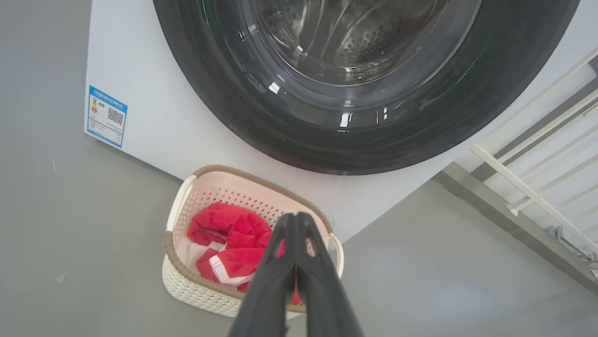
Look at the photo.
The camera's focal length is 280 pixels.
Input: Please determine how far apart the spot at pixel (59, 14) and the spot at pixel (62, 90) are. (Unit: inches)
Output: roughly 10.8 inches
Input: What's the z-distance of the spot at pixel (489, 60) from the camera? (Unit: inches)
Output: roughly 12.8 inches
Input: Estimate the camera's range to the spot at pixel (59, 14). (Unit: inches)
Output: roughly 25.9 inches
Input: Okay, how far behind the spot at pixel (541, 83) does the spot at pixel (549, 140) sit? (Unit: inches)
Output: roughly 27.2 inches
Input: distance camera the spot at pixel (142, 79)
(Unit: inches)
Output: roughly 16.7 inches
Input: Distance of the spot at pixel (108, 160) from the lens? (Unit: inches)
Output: roughly 20.3 inches
